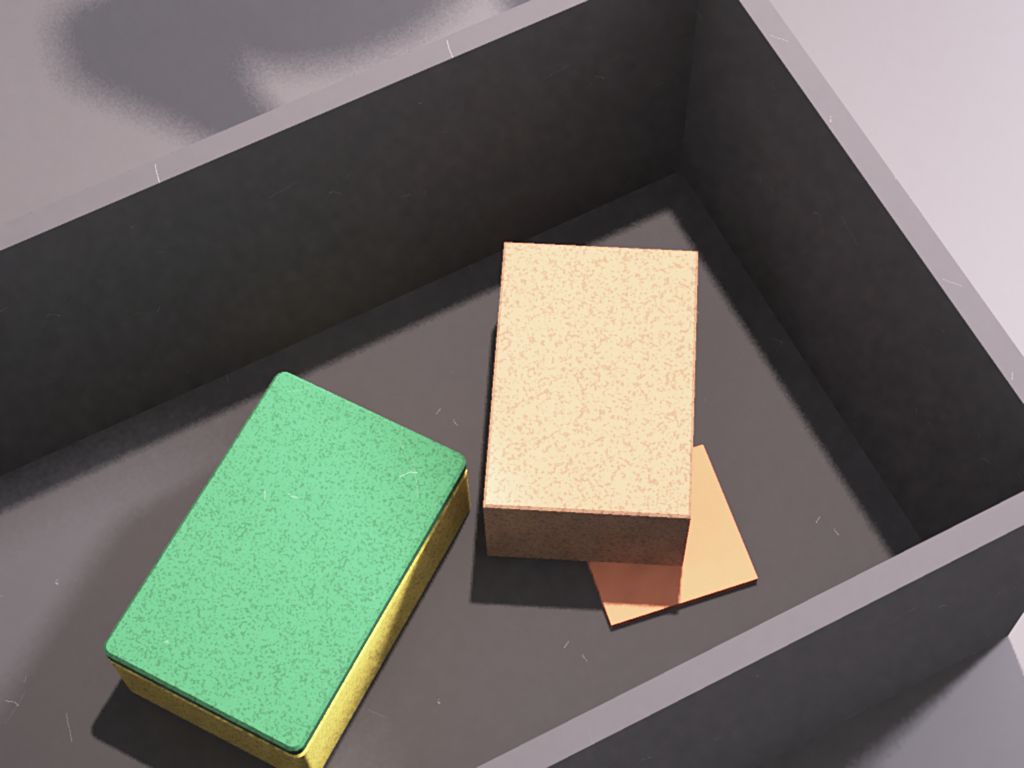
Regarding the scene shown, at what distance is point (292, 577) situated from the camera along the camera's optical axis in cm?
54.8

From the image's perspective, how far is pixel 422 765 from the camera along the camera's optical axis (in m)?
0.560

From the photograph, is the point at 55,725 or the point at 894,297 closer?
the point at 894,297

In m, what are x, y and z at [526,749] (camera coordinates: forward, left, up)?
(0.442, -0.003, -0.086)

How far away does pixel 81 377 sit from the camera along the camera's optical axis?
1.898 feet

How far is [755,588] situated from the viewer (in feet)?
1.911

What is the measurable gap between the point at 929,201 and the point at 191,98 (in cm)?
26.2

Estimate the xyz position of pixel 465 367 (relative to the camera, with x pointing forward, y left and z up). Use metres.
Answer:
(0.619, 0.015, 0.005)

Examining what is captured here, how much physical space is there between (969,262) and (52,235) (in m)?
0.306

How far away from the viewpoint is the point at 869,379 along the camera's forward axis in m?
0.571

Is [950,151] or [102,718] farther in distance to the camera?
[950,151]

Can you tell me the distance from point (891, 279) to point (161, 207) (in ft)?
0.670

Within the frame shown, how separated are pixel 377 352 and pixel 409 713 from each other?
123 millimetres

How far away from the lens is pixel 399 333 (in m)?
0.625

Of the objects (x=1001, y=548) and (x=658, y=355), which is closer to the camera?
(x=1001, y=548)

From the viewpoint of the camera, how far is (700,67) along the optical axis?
0.590 meters

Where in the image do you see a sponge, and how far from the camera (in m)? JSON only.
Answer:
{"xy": [292, 574], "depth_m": 0.548}

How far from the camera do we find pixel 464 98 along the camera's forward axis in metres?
0.551
